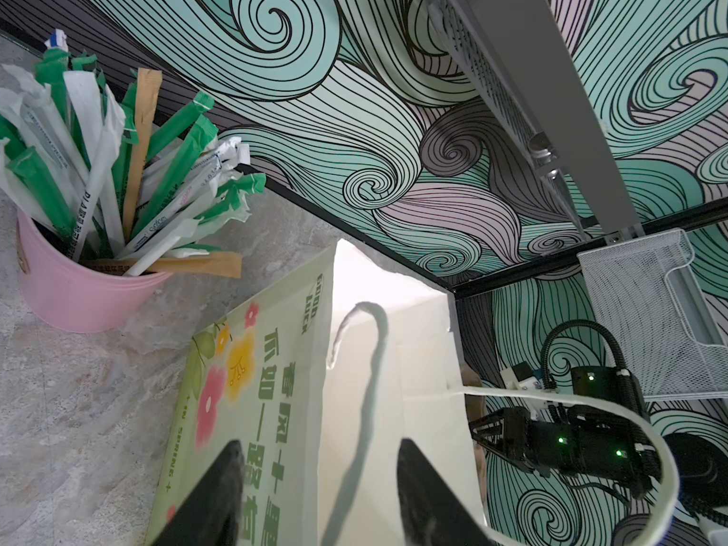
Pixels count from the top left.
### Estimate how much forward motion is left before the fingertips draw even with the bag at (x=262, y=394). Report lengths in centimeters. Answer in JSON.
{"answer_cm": 8.3}

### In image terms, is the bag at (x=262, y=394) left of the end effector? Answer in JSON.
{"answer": true}

